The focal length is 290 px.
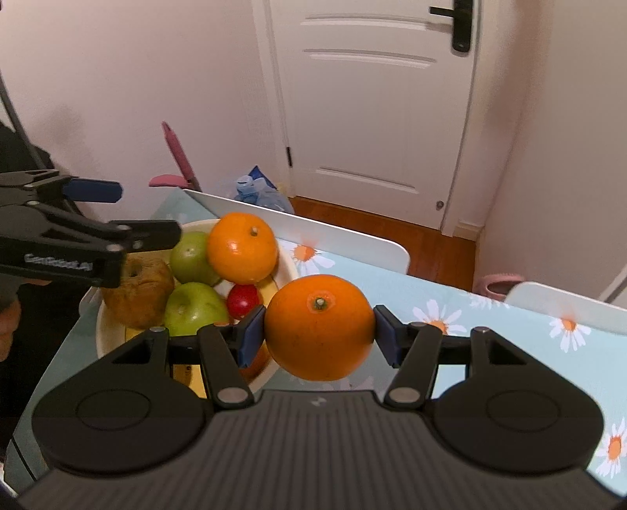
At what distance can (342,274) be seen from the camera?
273 mm

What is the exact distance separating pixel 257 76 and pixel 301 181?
0.582m

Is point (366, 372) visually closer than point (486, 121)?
Yes

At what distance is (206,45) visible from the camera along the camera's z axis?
0.754 metres

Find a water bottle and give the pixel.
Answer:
(258, 193)

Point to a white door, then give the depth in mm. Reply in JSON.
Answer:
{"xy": [376, 110], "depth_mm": 1015}

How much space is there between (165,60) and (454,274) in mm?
1330

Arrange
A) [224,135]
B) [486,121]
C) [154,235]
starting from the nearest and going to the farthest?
[154,235] → [486,121] → [224,135]

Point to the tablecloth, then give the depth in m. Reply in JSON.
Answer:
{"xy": [522, 327], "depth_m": 0.211}

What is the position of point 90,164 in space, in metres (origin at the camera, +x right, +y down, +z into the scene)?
(-0.566, -0.191, 0.550)

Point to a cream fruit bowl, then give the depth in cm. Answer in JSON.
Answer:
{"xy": [288, 270], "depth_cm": 24.3}

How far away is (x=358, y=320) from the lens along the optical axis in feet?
0.397

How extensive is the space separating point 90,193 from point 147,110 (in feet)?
2.165

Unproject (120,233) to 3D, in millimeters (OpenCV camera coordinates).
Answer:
(-99, -4, 124)

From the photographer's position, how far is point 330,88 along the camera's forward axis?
1.025 metres

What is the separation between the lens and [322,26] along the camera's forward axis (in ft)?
2.772

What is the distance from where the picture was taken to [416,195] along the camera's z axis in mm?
1223

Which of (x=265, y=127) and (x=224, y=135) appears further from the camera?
(x=265, y=127)

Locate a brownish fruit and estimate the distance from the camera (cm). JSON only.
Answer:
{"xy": [139, 292], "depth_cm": 20.0}

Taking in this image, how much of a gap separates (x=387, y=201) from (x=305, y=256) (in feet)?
3.611

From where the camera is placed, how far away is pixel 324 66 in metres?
0.965

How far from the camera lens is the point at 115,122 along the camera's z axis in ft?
1.906

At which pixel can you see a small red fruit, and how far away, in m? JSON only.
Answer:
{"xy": [243, 300], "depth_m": 0.230}
